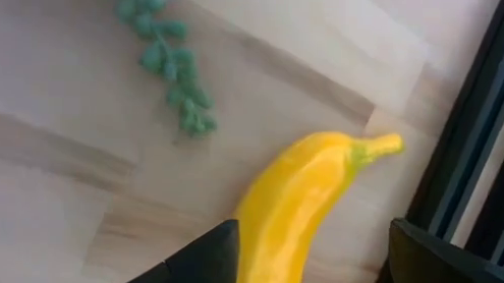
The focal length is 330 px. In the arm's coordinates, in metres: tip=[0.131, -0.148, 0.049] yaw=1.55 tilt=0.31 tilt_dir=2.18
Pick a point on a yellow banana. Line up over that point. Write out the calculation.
Yellow banana: at (295, 191)
Spot straight below the gripper: (284, 202)
Error right in the picture ≈ 0.006 m
Error up in the picture ≈ 0.004 m
Picture right, in the arm's axes = (cos(yaw), sin(yaw)) = (cos(1.55), sin(1.55)) = (0.021, 1.000)
Picture up, in the arm's axes = (-sin(yaw), cos(yaw)) = (-1.000, 0.021)
Move = error right · picture right + error up · picture up = 0.006 · (0.021, 1.000) + 0.004 · (-1.000, 0.021) = (-0.004, 0.006) m
Target = tip + move = (0.131, -0.148) + (-0.004, 0.006) = (0.127, -0.142) m
Length of the move = √((-0.004)² + 0.006²) = 0.007 m
Already lined up (within 0.02 m)? 0.007 < 0.02, so yes
